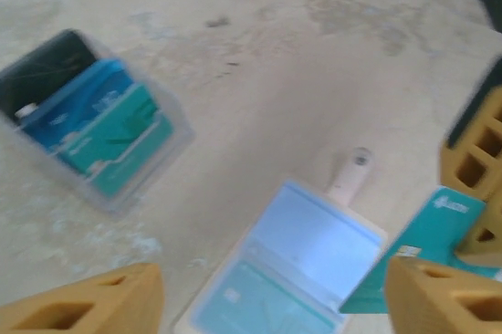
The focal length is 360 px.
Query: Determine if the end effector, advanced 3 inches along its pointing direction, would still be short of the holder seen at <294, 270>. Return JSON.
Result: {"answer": true}
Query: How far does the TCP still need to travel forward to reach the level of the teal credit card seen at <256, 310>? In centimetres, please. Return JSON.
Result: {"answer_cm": 11.1}
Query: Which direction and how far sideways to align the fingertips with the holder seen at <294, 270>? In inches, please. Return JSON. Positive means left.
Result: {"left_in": -0.8}
